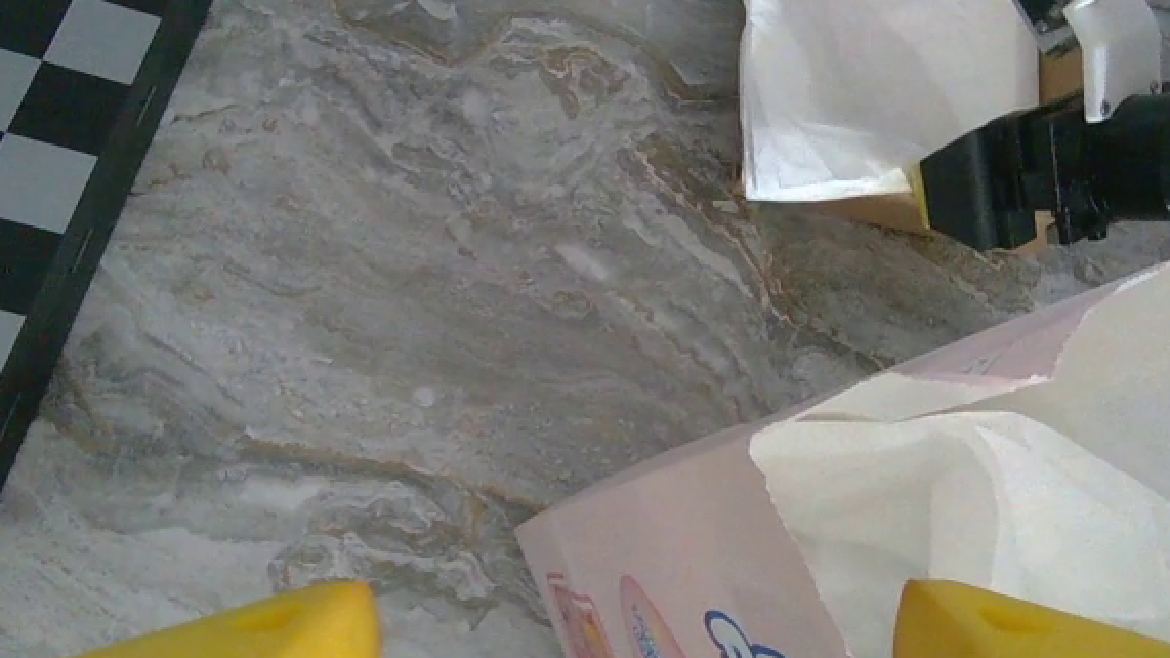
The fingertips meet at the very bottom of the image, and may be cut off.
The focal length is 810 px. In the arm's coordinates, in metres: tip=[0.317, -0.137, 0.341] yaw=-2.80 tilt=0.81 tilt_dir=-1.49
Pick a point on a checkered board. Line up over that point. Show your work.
Checkered board: at (62, 99)
Spot straight below the gripper: (466, 608)
Offset right in the image ≈ -0.202 m
Offset up in the image ≈ 0.225 m
Image right, in the arm's axes = (cos(yaw), sin(yaw)) = (cos(-2.80), sin(-2.80)) = (-0.942, -0.335)
Image up, in the arm's axes = (-sin(yaw), cos(yaw)) = (0.335, -0.942)
Move = offset right × image right + offset up × image up = -0.202 × (-0.942, -0.335) + 0.225 × (0.335, -0.942) = (0.266, -0.144) m
Goal = tip + move = (0.317, -0.137) + (0.266, -0.144) = (0.583, -0.281) m
Length of the move = √(0.266² + (-0.144)²) = 0.302 m
Lined up already (within 0.02 m)? 0.302 ≥ 0.02, so no
